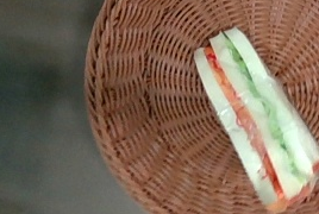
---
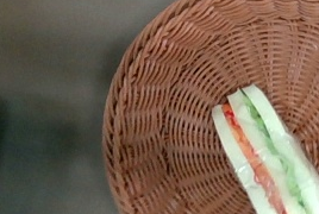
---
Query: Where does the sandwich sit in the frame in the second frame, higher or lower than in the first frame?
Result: lower
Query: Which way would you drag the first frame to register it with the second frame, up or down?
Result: down
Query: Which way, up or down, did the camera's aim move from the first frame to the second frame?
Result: up
